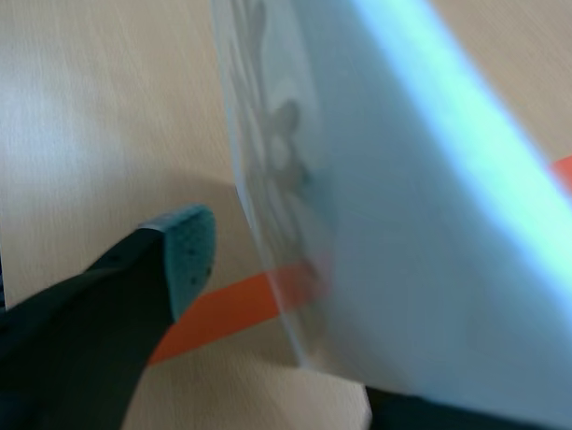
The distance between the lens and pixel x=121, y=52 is 222 millimeters.
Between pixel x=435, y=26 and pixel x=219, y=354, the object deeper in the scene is pixel x=435, y=26.
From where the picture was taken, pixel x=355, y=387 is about 154 millimeters away.
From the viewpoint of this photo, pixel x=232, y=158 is 195 millimeters away.
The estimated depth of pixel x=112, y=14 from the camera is 234 millimeters.
